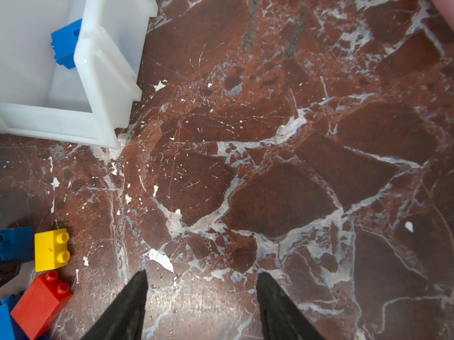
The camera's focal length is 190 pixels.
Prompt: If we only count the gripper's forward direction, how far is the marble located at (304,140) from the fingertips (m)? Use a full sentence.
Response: The along-axis distance from the fingertips to the marble located at (304,140) works out to 0.101 metres.

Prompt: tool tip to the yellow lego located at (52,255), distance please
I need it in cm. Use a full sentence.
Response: From the fingertips, the distance to the yellow lego located at (52,255) comes to 15.6 centimetres.

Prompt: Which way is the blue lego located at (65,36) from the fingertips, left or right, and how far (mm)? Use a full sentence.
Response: Compared with the fingertips, the blue lego located at (65,36) sits off to the side by 142 millimetres to the left.

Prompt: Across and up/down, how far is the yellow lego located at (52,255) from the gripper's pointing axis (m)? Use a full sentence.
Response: The alignment correction needed for the yellow lego located at (52,255) in the tool frame is 0.134 metres to the left and 0.053 metres down.

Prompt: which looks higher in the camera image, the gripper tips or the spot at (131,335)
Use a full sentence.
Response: The gripper tips are higher in the camera image.

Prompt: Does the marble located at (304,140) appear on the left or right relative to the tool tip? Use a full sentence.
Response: In the photo, the marble located at (304,140) is found to the right of the gripper.

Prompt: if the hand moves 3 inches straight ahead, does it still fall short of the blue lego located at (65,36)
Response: Yes

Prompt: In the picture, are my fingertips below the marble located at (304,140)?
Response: Yes.

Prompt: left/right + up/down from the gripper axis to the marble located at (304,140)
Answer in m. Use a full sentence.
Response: To center the marble located at (304,140) on the tool axis, the gripper moves 0.091 metres to the right and 0.034 metres up.

